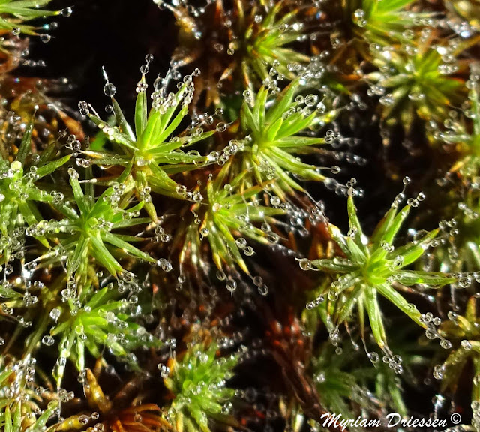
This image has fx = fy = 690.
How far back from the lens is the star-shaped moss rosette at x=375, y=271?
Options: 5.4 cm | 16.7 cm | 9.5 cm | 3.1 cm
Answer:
5.4 cm
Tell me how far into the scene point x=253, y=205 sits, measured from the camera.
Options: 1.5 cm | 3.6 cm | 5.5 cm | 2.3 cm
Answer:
5.5 cm
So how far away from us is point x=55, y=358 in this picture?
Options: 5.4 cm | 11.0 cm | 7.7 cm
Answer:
5.4 cm
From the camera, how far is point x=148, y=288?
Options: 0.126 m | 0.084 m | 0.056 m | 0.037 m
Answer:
0.056 m
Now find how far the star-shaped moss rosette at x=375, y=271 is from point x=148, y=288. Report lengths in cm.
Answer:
1.8 cm
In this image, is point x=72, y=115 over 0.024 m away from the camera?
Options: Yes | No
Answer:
Yes
